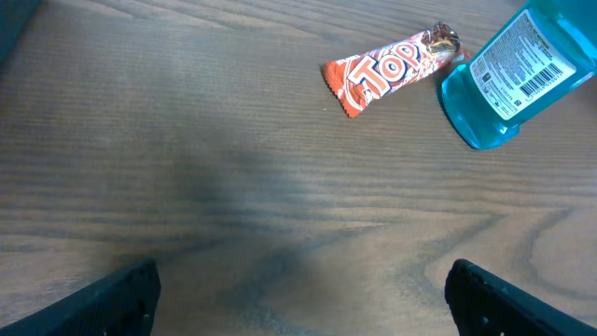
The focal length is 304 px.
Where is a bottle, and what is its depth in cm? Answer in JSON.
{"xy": [513, 74], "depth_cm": 22.2}
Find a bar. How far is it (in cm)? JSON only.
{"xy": [392, 73], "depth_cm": 26.1}
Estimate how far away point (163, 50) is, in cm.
23.1
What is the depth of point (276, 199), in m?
0.201
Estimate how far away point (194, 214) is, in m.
0.183
